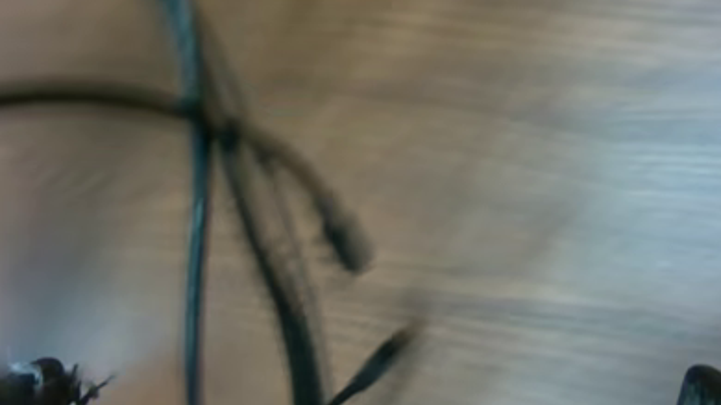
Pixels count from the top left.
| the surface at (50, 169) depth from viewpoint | 20.2 inches |
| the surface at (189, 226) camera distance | 16.4 inches |
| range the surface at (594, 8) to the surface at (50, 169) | 17.6 inches |
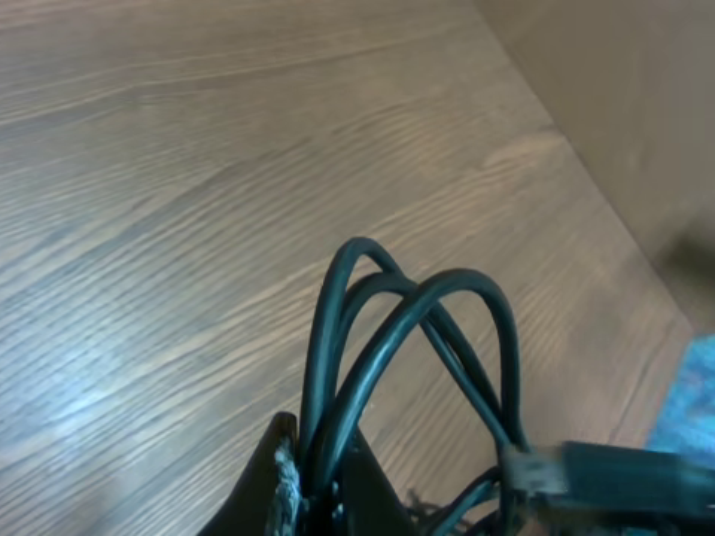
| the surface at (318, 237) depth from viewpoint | 18.9 inches |
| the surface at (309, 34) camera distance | 22.9 inches |
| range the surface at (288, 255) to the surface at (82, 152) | 7.6 inches |
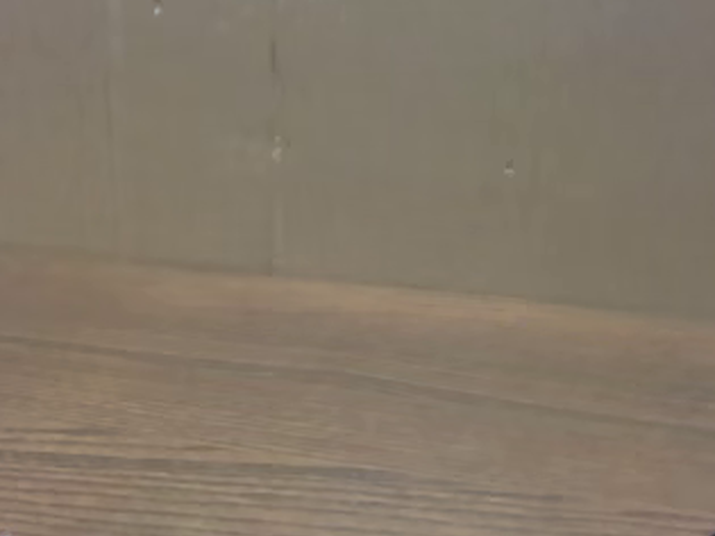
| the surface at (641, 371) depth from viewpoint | 20.5 inches |
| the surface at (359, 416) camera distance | 17.9 inches |
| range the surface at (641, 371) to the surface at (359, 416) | 8.3 inches |
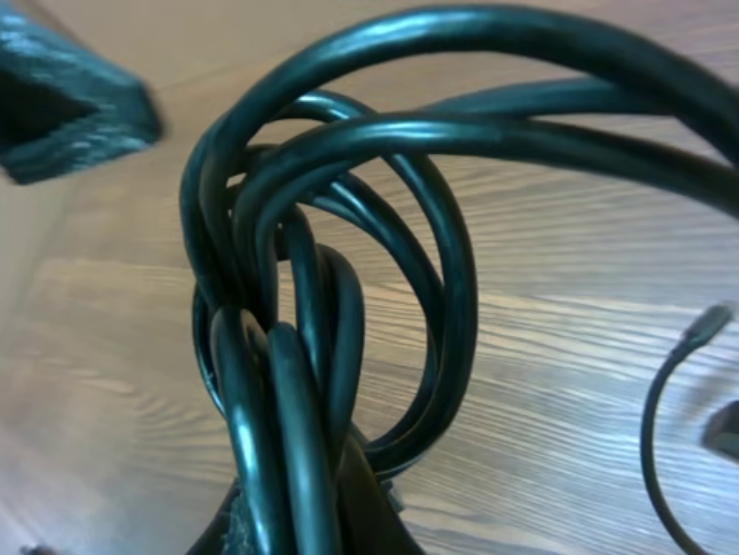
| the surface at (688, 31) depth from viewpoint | 17.0 inches |
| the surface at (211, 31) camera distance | 30.1 inches |
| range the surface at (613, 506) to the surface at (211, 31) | 31.4 inches |
